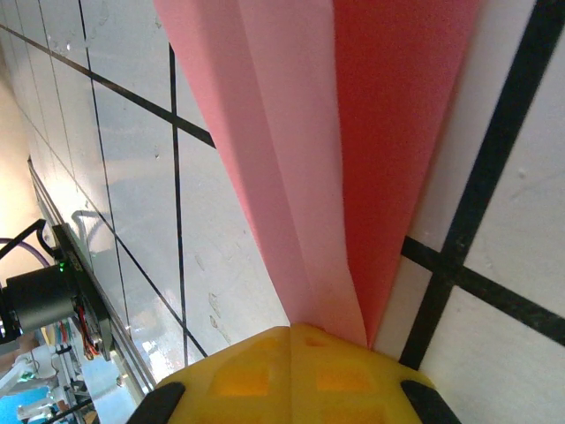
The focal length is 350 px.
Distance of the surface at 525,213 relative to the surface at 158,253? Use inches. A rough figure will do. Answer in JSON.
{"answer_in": 6}
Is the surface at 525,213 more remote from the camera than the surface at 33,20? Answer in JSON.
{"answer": false}
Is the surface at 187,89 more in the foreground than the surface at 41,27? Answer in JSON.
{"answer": true}
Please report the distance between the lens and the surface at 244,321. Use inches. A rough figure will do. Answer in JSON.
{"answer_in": 5}
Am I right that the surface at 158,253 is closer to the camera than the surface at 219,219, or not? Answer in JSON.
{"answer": false}
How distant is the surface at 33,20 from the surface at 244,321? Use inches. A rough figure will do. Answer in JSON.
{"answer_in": 11}
